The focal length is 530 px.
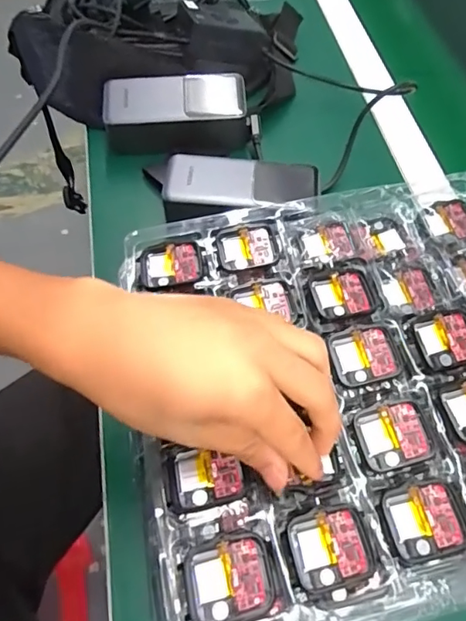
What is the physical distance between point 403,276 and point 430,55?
148.5cm

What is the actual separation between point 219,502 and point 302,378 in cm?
8.4

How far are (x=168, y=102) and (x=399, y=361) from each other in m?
0.316

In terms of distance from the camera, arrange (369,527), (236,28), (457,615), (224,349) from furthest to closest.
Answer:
(236,28), (457,615), (369,527), (224,349)

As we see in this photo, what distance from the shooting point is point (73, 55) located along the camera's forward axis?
18.74 inches

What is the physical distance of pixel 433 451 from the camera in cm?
30.8

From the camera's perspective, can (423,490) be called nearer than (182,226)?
Yes

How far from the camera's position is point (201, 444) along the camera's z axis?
0.276 metres

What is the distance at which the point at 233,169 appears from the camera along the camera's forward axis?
16.94 inches

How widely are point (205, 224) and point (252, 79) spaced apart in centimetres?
24.7

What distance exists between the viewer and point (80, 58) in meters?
0.480

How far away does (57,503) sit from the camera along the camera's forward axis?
537 millimetres

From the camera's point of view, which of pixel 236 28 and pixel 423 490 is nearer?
pixel 423 490

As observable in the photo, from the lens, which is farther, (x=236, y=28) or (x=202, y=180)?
(x=236, y=28)

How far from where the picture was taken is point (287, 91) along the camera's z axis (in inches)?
21.27

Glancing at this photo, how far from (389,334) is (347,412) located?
0.059 meters

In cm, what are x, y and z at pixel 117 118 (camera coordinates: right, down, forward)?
(-10.5, -17.7, 47.3)

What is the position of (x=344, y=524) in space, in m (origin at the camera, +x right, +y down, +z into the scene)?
(0.061, 0.114, 0.294)

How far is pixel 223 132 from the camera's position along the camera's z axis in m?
0.498

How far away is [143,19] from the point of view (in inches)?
20.28

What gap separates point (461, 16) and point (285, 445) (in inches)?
63.60

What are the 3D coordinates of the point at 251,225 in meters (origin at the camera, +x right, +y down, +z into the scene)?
(0.015, -0.065, 0.387)

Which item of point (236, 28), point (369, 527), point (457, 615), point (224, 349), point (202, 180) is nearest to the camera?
point (224, 349)
